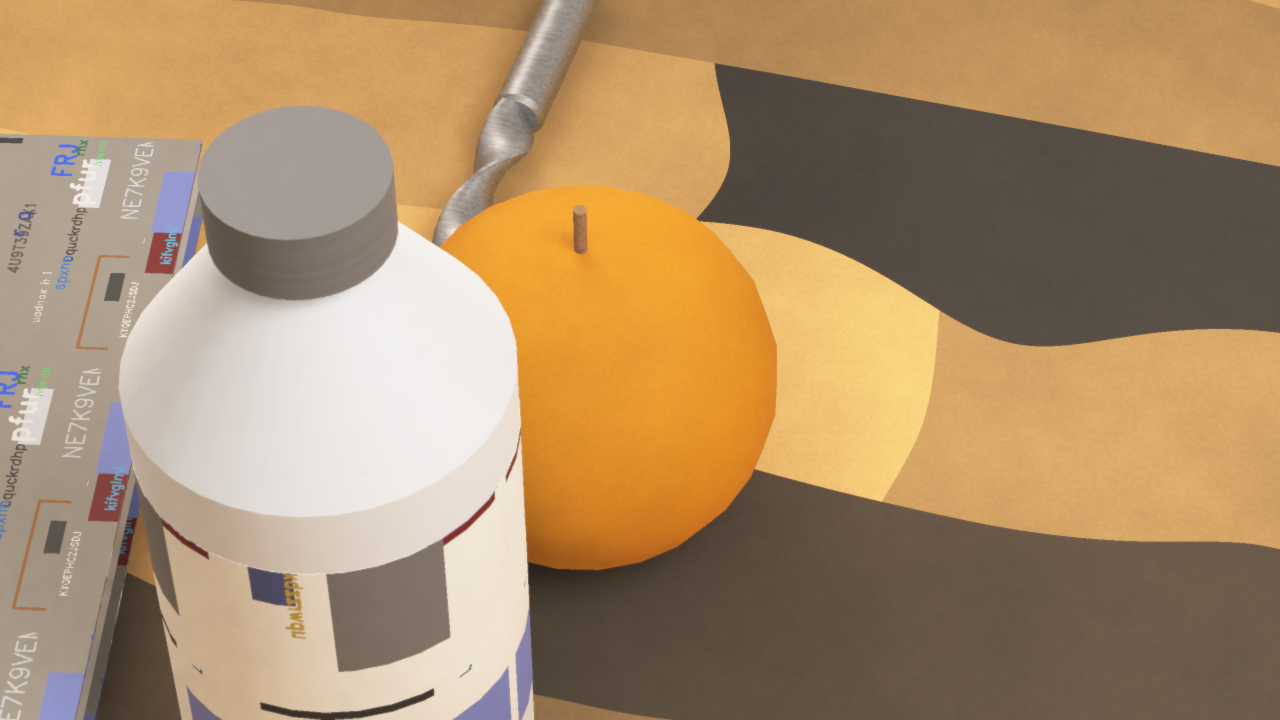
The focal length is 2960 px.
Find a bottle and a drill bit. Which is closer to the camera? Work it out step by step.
Bottle: pixel (329, 447), depth ~ 46.1 cm
Drill bit: pixel (519, 107), depth ~ 66.2 cm
Compare the depths: 46.1 < 66.2
Closer to the camera: bottle
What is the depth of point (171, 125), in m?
0.67
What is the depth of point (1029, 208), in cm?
65.3
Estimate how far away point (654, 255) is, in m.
0.55
